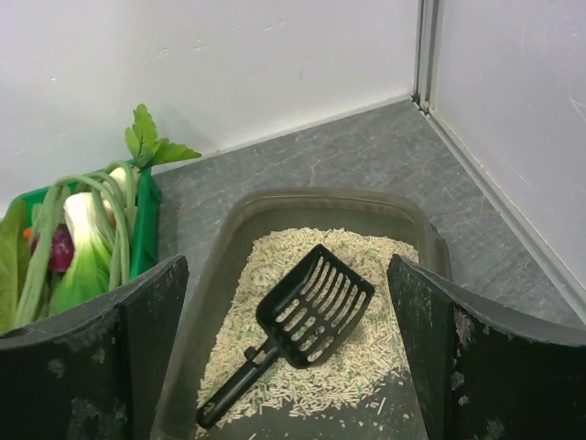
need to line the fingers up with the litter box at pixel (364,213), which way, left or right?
For alignment with the litter box at pixel (364,213), the direction of travel is right.

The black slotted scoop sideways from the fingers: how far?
I need to move sideways to line up with the black slotted scoop, and the move is 2.5 centimetres right.

